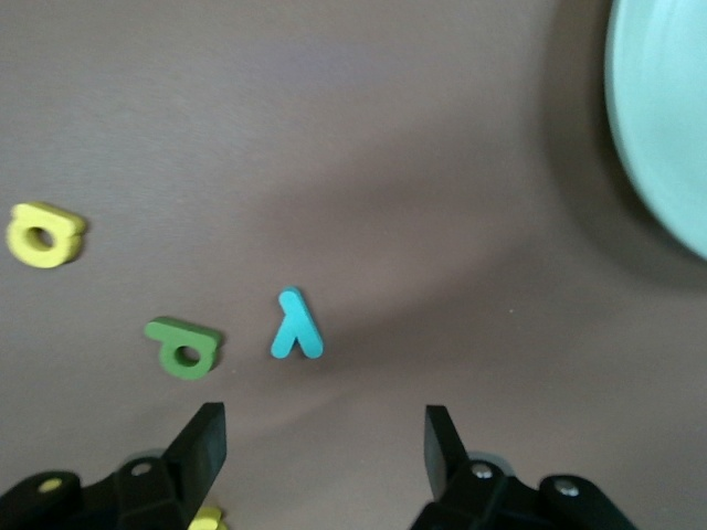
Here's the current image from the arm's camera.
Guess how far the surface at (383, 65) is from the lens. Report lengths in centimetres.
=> 17.9 centimetres
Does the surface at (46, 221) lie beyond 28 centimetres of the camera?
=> no
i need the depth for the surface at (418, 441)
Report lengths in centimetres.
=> 22.1 centimetres
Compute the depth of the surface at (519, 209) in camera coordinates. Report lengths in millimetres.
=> 197 millimetres
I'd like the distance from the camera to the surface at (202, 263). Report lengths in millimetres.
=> 193 millimetres
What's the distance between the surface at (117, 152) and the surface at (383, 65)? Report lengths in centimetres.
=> 11.8 centimetres
